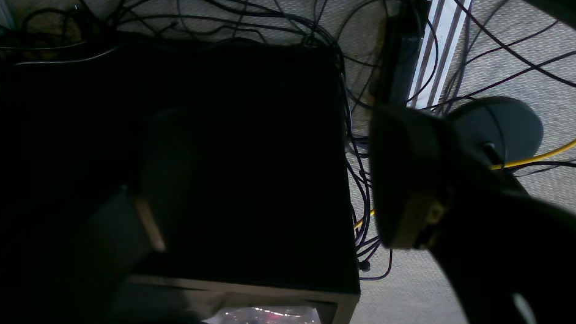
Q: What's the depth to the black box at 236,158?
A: about 0.365 meters
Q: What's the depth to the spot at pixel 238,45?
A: about 0.611 meters
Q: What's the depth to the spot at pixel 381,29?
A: about 0.570 meters
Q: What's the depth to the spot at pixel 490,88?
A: about 0.640 meters
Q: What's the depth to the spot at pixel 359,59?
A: about 0.608 meters
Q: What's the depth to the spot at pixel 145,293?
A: about 0.272 meters
